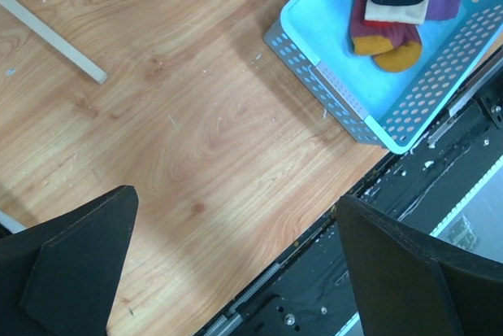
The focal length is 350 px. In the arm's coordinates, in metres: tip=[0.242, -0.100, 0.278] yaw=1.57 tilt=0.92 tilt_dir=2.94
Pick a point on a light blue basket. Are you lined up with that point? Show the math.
Light blue basket: pixel (383, 104)
Where the gripper would land if lowered straight down: (178, 173)
Gap right in the picture ~ 0.274 m
Gap up in the picture ~ 0.098 m
Picture right, in the arm's axes = (cos(yaw), sin(yaw)) = (cos(1.57), sin(1.57)) = (0.001, 1.000)
Picture up, in the arm's axes = (-sin(yaw), cos(yaw)) = (-1.000, 0.001)
Move = gap right * picture right + gap up * picture up = 0.274 * (0.001, 1.000) + 0.098 * (-1.000, 0.001) = (-0.098, 0.274) m
Goal = tip + move = (0.242, -0.100) + (-0.098, 0.274) = (0.144, 0.174) m
Length of the move = sqrt((-0.098)**2 + 0.274**2) = 0.291 m
Lined up (within 0.02 m)? 0.291 >= 0.02, so no
